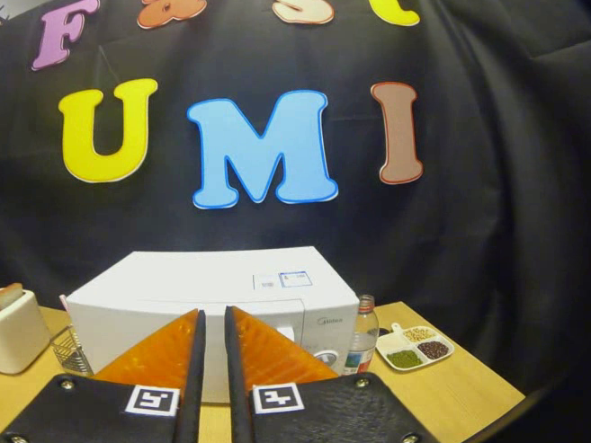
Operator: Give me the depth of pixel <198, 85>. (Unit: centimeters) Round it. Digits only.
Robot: 62
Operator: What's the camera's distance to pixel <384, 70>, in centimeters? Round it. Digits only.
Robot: 68
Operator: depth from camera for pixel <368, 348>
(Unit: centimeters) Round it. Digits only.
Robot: 42
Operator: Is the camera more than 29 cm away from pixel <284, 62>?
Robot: Yes.
